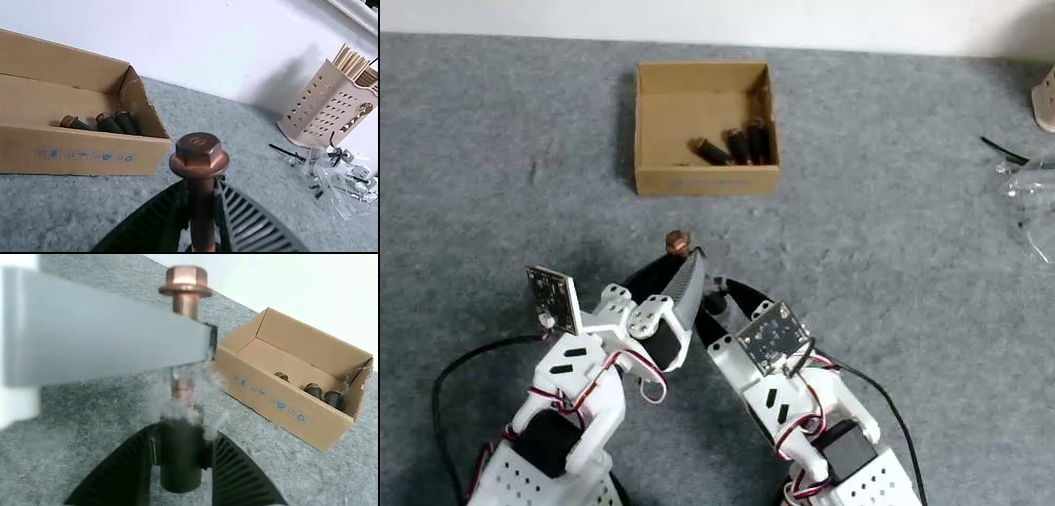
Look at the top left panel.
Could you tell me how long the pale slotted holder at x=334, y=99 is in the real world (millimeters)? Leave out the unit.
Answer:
220
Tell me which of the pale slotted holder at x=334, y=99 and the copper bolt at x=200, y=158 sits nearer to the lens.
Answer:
copper bolt
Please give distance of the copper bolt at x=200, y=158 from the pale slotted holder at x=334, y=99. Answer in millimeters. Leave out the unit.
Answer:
504
